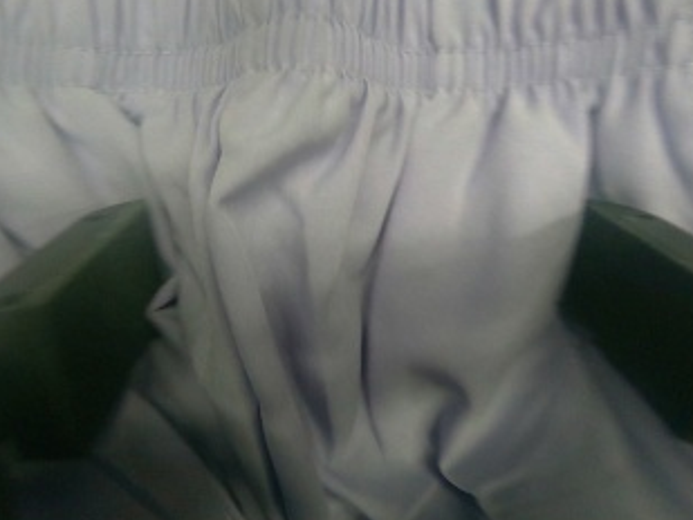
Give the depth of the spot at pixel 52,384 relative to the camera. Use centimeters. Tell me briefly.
The estimated depth of the spot at pixel 52,384 from the camera is 6.4 centimeters.
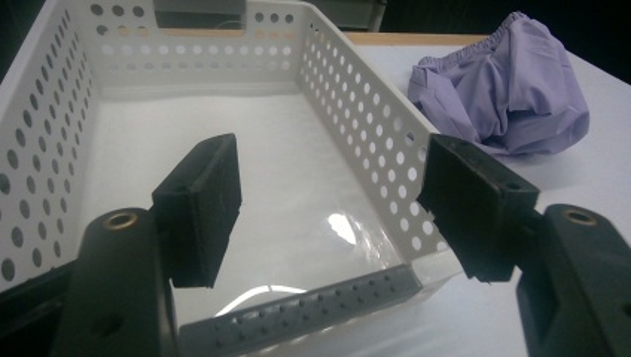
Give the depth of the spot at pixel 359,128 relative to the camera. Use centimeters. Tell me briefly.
The estimated depth of the spot at pixel 359,128 from the camera is 25.1 centimeters.
